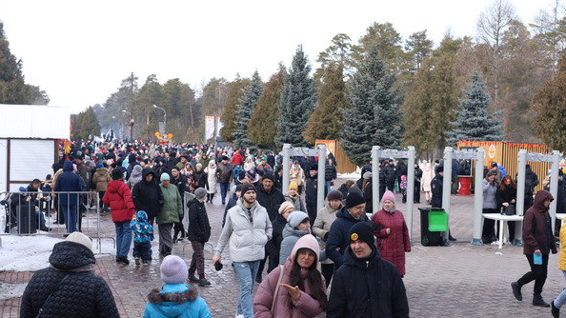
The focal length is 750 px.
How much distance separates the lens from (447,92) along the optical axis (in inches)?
1811

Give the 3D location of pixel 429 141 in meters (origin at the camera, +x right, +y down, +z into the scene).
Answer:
(8.90, -1.07, 45.87)

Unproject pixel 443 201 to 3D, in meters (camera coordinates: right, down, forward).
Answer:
(3.73, 0.99, 17.52)

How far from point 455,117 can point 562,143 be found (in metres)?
13.1

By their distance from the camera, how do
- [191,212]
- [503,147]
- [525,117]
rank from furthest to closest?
[525,117], [503,147], [191,212]

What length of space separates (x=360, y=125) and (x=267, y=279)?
121ft

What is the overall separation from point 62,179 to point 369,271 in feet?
40.3

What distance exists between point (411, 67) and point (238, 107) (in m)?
18.2

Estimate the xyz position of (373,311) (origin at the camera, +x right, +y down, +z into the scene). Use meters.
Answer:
(0.63, 1.06, 5.21)

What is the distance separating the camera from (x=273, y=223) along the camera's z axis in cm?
1033

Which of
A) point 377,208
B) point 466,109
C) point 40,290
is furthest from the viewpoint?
point 466,109

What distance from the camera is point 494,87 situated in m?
55.7

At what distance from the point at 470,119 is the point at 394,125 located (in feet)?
14.4

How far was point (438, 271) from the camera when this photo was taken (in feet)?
45.3

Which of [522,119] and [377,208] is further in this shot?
[522,119]

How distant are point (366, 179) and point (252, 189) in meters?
9.56

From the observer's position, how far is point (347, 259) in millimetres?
5408

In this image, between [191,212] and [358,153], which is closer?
[191,212]

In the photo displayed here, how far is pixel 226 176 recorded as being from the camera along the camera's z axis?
86.0ft

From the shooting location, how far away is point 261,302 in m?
5.87

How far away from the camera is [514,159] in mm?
34581

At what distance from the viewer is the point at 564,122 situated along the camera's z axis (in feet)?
104

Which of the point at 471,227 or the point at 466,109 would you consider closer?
the point at 471,227
